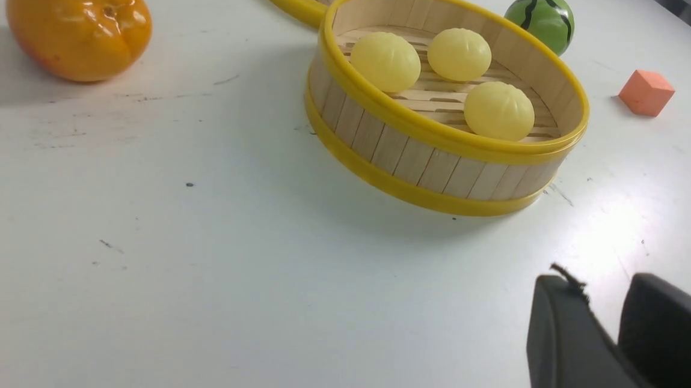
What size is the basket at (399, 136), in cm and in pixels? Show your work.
Physical span: about 19.5 cm
Edges: (317, 46), (563, 160)
Span in the image = sqrt((563 - 317)^2 + (160 - 46)^2) = 271 px
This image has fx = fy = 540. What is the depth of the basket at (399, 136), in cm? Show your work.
Distance from the camera = focal length * physical span / span in the image = 540 * 19.5 / 271 = 38.9 cm
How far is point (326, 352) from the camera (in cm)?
28.1
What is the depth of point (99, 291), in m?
0.27
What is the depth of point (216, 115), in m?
0.39
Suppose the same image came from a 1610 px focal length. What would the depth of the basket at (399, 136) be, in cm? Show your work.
Distance from the camera = focal length * physical span / span in the image = 1610 * 19.5 / 271 = 115.8 cm
